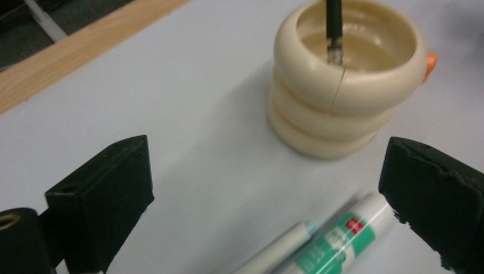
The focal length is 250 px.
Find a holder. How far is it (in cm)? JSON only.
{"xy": [337, 109], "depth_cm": 16.0}
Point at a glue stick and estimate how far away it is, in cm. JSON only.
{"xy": [337, 236], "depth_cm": 17.1}
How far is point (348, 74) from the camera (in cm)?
14.7
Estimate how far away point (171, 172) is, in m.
0.224
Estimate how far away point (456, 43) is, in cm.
29.8
